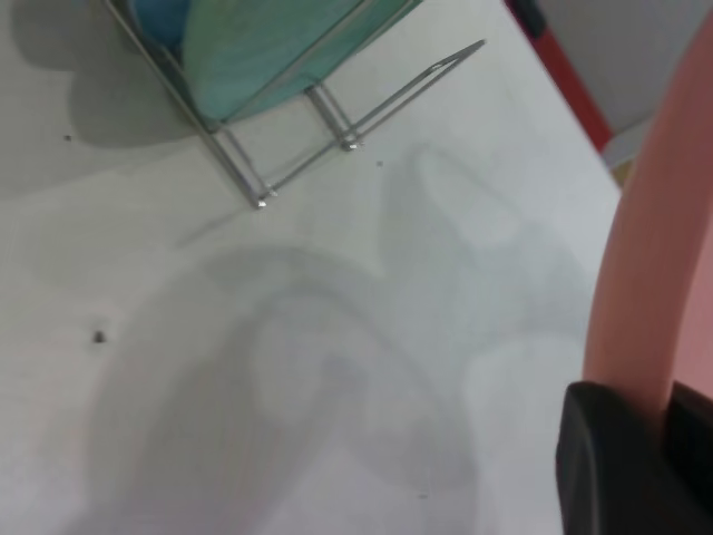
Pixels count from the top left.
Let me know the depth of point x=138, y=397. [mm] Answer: 233 mm
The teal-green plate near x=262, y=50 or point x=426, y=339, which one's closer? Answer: the teal-green plate near x=262, y=50
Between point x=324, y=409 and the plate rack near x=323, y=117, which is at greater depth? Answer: the plate rack near x=323, y=117
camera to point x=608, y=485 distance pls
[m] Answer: 0.093 m
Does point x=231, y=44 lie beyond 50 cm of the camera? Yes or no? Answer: no
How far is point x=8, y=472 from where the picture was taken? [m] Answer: 0.198 m
